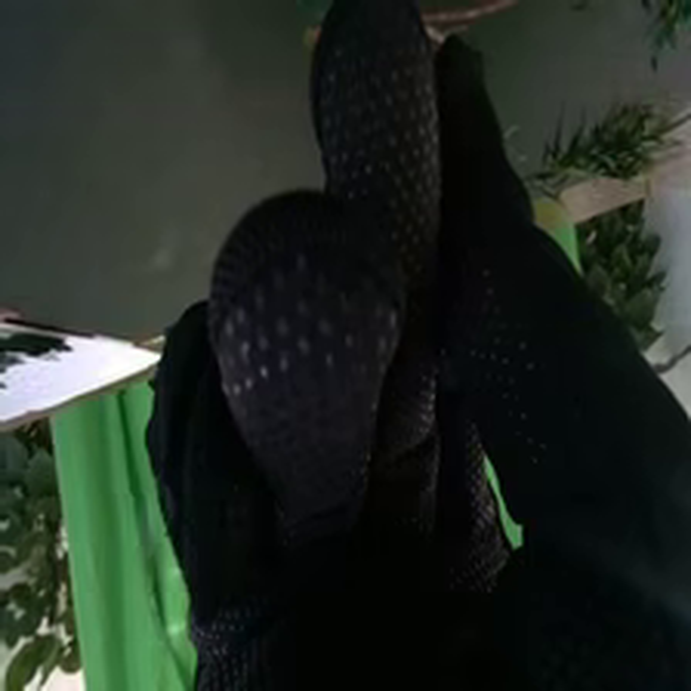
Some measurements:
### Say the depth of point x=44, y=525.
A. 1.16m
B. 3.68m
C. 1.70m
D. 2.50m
D. 2.50m

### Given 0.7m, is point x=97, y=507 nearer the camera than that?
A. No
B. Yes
A. No

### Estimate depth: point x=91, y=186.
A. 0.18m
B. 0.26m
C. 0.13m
C. 0.13m

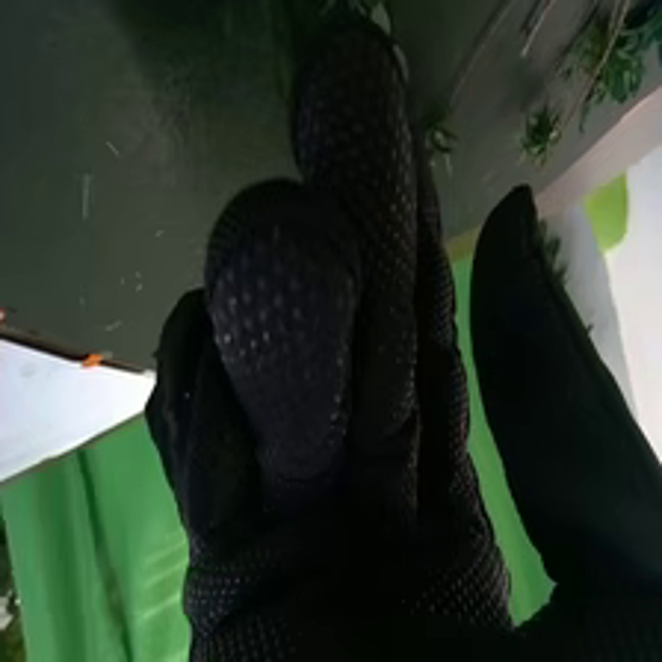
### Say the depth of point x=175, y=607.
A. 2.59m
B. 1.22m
B. 1.22m

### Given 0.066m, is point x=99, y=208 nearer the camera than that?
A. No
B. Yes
A. No

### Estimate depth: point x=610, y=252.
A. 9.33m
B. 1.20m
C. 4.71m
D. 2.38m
D. 2.38m

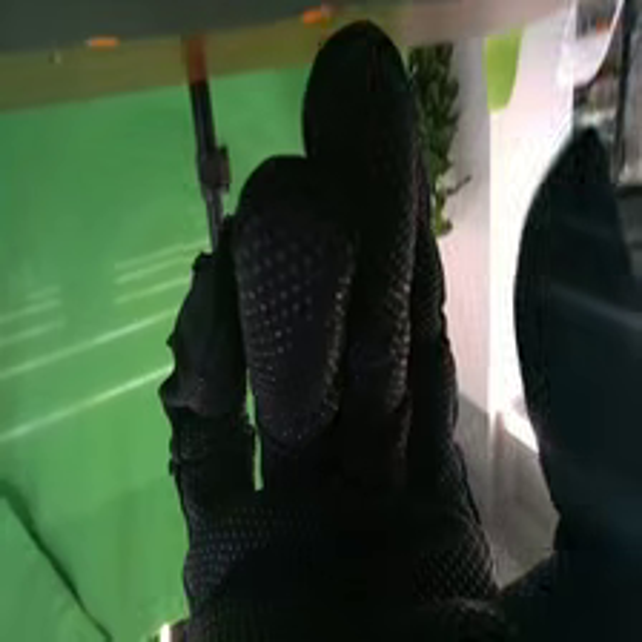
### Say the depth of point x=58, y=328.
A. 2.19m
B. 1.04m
B. 1.04m

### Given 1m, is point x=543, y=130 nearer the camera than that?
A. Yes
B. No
B. No

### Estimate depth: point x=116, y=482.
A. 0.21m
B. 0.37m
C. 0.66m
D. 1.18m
D. 1.18m

